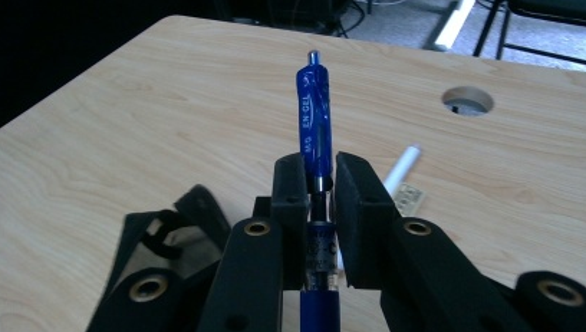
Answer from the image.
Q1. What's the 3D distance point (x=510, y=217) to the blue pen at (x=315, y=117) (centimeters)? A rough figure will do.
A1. around 22 cm

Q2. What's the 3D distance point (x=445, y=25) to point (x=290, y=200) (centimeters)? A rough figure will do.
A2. around 174 cm

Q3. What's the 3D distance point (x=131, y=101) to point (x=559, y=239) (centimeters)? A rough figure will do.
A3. around 48 cm

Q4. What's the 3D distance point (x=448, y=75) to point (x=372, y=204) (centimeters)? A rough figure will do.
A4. around 35 cm

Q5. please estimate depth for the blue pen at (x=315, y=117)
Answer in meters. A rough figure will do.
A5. around 0.11 m

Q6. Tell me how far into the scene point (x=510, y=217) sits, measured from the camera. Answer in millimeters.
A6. around 244 mm

